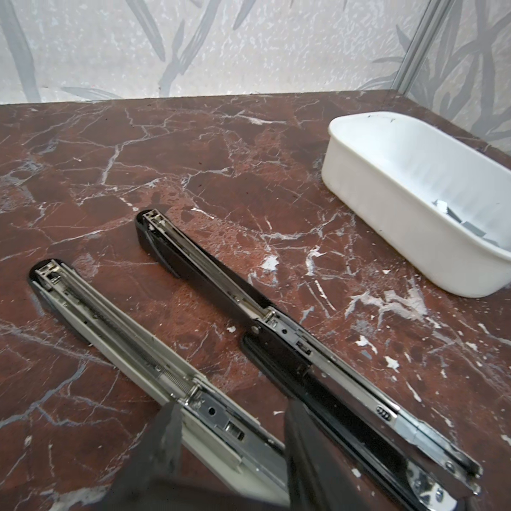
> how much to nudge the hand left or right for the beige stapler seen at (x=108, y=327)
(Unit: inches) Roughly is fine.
From here, 3 in to the left.
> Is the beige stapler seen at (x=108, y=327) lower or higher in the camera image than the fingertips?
In the camera image, the beige stapler seen at (x=108, y=327) appears higher than the fingertips.
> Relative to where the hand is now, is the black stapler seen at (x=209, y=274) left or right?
Left, no doubt.
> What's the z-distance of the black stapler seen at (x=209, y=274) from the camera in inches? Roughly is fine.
Its depth is about 9 in.
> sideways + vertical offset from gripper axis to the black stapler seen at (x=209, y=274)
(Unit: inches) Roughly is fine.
The gripper should go 1 in to the left and 1 in down.
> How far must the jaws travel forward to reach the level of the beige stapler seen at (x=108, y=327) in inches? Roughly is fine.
3 in or so.
